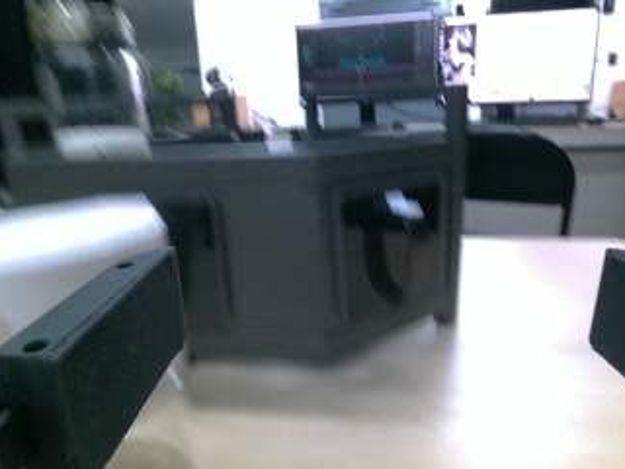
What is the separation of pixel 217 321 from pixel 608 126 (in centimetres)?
178.3

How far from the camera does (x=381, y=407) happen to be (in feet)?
0.611

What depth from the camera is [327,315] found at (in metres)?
0.194

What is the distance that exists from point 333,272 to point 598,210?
5.658 ft

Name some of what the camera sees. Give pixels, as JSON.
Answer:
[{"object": "white jar", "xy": [40, 264]}]

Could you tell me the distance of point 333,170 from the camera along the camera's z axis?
178 mm

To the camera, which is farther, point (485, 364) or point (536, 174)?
point (536, 174)

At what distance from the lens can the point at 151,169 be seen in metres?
0.193

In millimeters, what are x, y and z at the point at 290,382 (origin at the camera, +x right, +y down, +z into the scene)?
(-11, 72, 209)

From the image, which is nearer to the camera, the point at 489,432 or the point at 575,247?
the point at 489,432

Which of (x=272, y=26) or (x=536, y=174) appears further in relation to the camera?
(x=272, y=26)

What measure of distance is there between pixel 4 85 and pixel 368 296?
1698 mm

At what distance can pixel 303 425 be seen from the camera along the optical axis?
178 mm

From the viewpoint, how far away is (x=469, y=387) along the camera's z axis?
0.643ft

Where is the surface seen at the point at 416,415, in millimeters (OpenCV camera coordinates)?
(45, 78, 180)

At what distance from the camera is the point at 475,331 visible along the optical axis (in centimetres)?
25.0

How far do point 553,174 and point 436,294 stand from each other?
0.791m

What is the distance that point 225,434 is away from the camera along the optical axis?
6.93 inches
